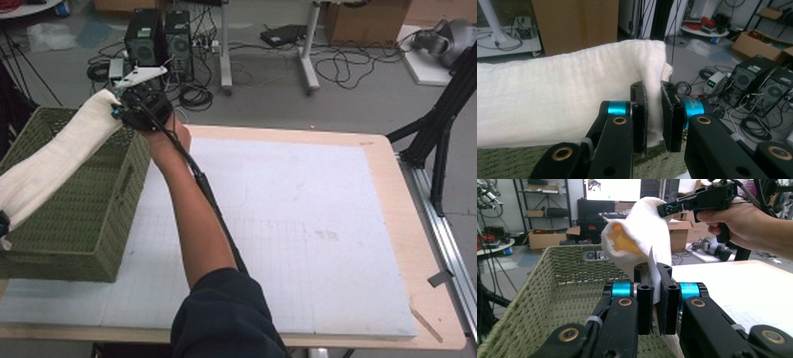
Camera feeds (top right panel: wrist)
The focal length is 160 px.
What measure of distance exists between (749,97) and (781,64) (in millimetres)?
1085

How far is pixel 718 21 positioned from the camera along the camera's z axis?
259.8 cm

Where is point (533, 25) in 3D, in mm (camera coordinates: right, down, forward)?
(-1195, -747, 1893)

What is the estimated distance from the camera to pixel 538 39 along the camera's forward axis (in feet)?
5.464

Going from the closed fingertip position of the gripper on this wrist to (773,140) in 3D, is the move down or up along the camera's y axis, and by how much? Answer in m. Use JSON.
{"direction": "down", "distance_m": 0.374}

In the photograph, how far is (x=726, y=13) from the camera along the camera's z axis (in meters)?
2.778

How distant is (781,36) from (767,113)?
5.737 feet

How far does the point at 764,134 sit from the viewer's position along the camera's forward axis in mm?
1233

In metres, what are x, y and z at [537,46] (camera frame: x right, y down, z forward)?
(-0.955, -0.416, 1.572)

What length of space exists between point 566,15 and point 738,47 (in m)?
2.091

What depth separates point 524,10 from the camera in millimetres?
1964

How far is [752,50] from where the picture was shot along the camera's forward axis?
198.9 centimetres

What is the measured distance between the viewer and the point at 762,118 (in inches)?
53.07

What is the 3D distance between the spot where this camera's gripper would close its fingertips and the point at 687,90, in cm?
149.3

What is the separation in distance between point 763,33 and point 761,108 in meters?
1.414

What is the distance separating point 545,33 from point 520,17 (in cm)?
59.4

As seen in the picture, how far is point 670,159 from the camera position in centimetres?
21.0

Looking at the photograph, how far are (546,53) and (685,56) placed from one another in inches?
63.21

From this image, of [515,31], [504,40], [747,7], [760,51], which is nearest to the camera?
[504,40]

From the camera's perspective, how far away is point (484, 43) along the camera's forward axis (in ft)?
4.861

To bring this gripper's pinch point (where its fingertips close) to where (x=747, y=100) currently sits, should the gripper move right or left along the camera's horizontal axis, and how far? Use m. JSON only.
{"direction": "right", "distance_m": 0.940}

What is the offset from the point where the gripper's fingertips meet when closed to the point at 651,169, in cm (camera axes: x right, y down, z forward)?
(1.2, 9.1, 8.4)

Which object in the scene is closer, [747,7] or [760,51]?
[760,51]

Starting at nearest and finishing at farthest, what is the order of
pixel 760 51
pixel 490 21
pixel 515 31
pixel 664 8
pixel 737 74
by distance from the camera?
pixel 664 8, pixel 737 74, pixel 490 21, pixel 515 31, pixel 760 51

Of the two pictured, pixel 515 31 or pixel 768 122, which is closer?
pixel 768 122

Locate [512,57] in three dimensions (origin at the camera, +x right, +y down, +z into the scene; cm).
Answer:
(-111.7, -28.6, 146.6)

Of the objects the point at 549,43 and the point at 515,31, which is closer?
the point at 549,43
